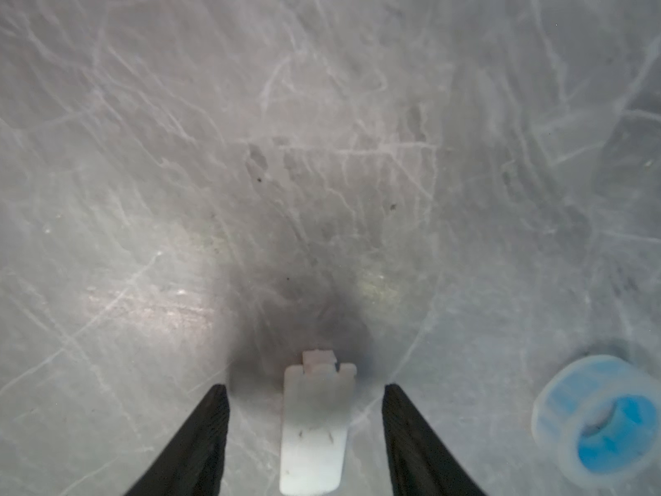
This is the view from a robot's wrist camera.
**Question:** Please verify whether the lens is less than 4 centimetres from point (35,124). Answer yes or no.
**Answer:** no

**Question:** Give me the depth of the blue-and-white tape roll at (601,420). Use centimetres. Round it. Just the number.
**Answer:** 13

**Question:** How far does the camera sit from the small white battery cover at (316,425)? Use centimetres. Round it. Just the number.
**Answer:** 10

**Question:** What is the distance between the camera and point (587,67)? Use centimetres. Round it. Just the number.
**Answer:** 9

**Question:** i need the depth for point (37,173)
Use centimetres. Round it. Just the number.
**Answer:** 7

